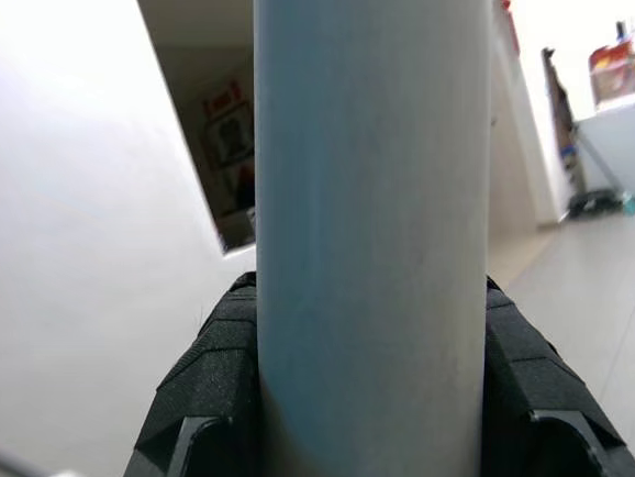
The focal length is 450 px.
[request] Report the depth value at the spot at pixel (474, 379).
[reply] 6.4 centimeters
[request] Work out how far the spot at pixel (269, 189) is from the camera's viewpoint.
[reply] 6.5 centimeters
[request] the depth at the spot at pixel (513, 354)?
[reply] 6.4 centimeters
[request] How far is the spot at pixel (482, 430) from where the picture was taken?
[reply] 6.7 centimeters
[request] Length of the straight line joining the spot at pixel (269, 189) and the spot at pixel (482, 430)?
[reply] 4.8 centimeters
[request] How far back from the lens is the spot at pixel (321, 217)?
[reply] 5.8 centimeters
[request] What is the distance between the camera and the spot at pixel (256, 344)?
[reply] 7.0 centimeters
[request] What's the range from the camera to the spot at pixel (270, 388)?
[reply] 6.5 centimeters
